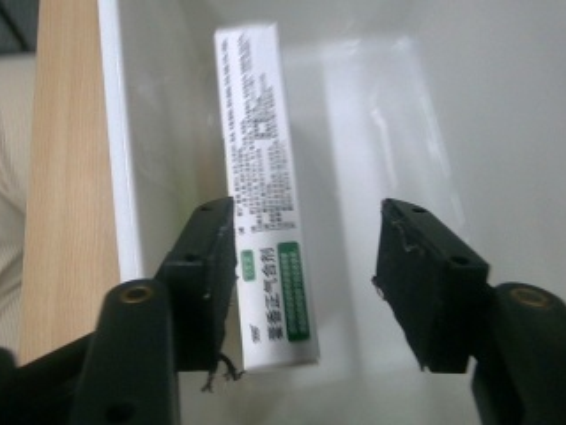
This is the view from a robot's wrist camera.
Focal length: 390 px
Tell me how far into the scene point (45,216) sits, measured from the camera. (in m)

Estimated at 0.246 meters.

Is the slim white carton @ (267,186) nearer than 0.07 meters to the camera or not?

No

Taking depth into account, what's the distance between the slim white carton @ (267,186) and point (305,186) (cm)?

Straight line: 10.4 centimeters.

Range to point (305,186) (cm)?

Depth: 25.2 centimeters.

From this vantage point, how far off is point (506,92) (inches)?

It's 8.0 inches away.

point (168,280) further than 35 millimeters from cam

Yes

